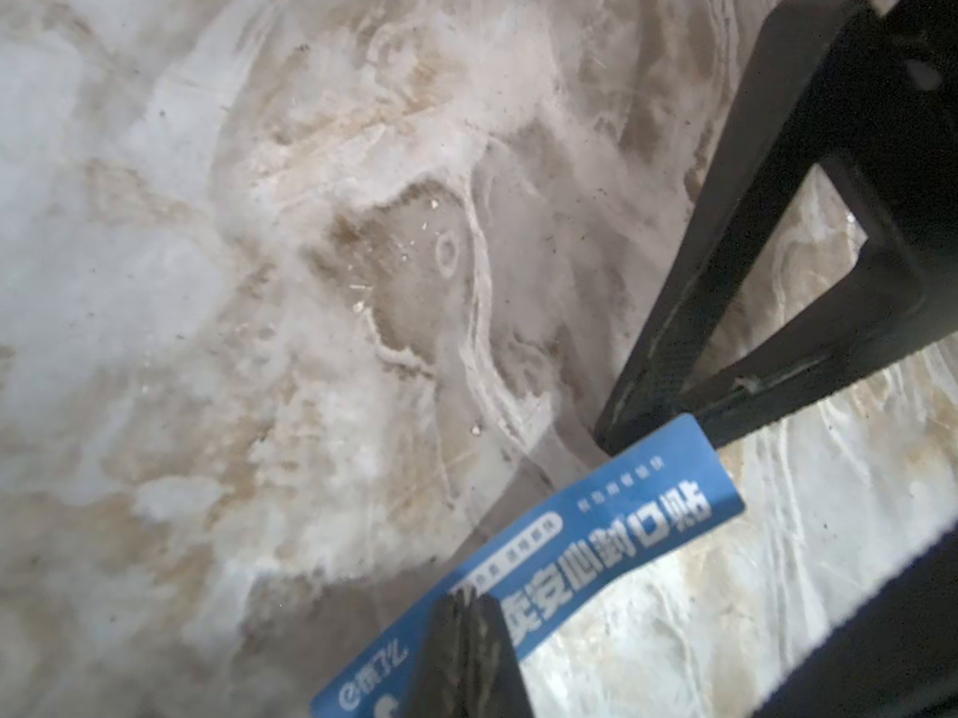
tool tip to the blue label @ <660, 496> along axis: 0.8cm.
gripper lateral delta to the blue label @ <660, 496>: Right by 3.2cm.
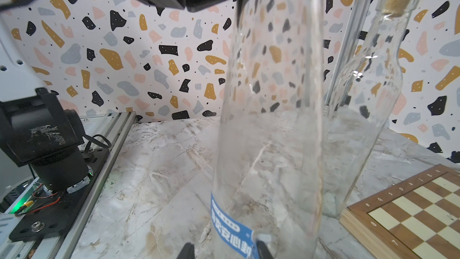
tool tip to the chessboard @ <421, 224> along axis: 10.6cm.
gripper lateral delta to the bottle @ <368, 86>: Right by 14.6cm.
